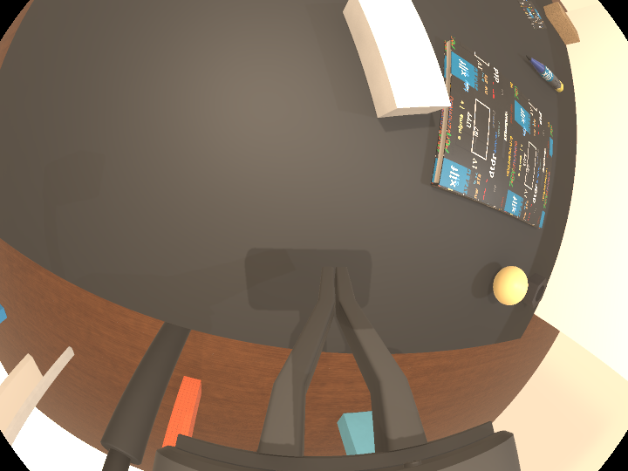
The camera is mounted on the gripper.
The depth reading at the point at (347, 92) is 12.2 cm.
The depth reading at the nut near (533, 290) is 19.2 cm.
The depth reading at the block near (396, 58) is 9.5 cm.
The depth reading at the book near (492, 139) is 13.6 cm.
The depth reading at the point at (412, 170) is 14.2 cm.
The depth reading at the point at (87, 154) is 9.9 cm.
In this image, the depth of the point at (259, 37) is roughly 10.3 cm.
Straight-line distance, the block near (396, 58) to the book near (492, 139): 10.9 cm.
